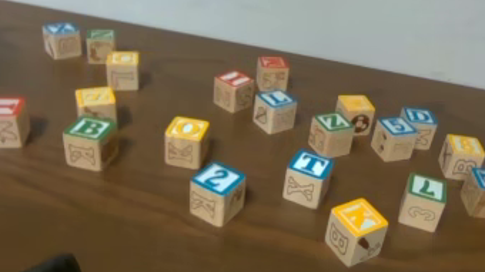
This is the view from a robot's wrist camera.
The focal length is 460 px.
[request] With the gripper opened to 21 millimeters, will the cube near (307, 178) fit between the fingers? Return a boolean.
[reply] False
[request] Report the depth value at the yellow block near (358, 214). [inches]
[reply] It's roughly 12.4 inches from the lens.
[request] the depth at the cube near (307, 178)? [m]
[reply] Estimated at 0.350 meters.
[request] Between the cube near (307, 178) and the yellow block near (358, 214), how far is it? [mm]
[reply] My estimate is 53 millimeters.
